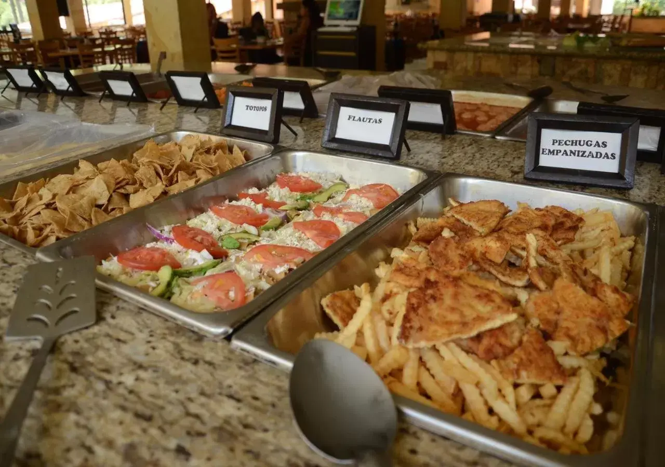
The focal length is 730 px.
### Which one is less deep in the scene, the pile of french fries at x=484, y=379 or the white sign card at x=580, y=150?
The pile of french fries

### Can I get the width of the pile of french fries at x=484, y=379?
274 mm

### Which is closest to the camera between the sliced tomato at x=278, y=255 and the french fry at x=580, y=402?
The french fry

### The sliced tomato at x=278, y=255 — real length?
84 mm

